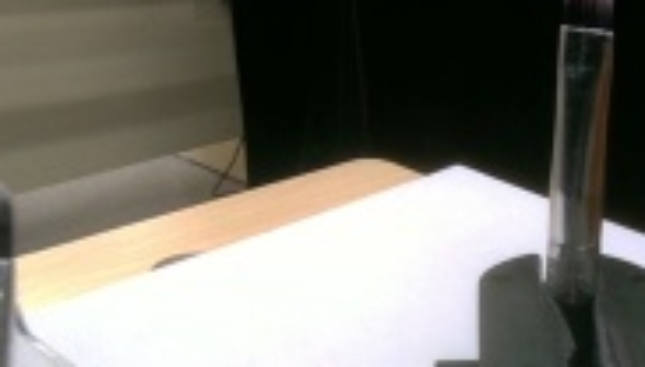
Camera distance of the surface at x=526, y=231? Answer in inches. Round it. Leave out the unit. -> 21
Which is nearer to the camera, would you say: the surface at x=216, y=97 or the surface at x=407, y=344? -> surface at x=407, y=344
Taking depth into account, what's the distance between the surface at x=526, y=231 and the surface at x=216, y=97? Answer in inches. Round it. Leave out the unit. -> 56
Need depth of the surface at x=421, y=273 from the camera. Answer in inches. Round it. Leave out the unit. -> 19
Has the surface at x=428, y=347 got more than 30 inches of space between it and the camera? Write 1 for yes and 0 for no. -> 0
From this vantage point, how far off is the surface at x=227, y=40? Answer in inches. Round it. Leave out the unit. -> 74
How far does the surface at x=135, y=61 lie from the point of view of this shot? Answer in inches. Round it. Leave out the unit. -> 68
